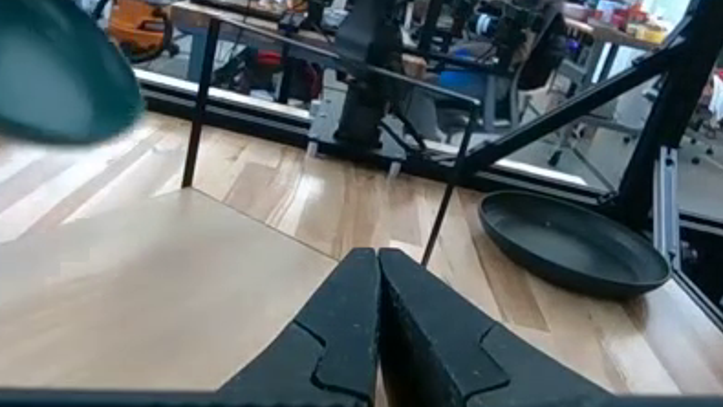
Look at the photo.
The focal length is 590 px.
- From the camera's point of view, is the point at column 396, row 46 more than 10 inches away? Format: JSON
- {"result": true}
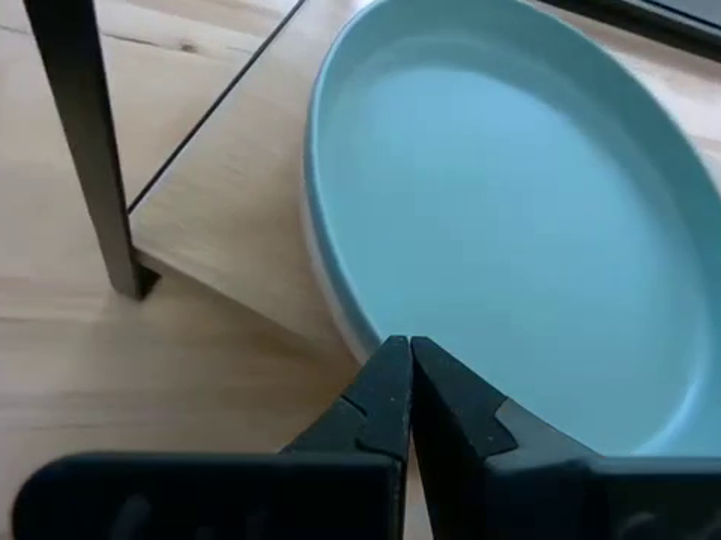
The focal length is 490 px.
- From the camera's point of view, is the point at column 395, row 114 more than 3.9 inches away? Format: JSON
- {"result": true}
